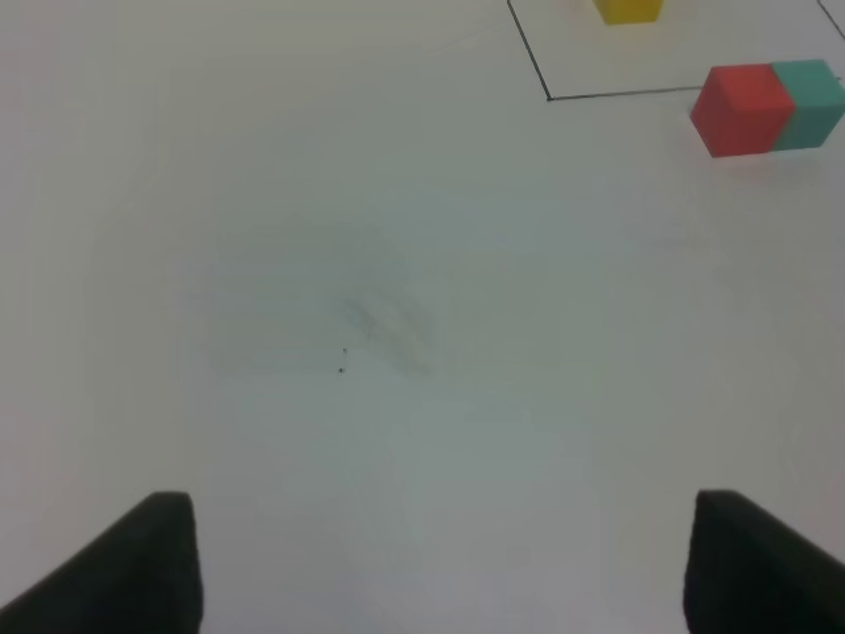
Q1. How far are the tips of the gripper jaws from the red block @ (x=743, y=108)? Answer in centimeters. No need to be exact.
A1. 43 centimeters

